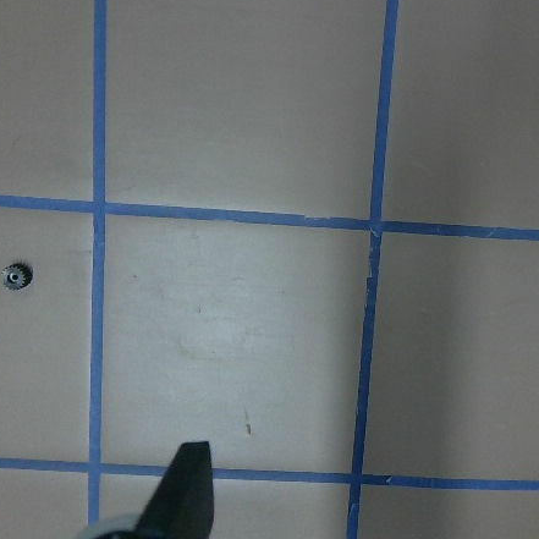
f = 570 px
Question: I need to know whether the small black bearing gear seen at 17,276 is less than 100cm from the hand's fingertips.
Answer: Yes.

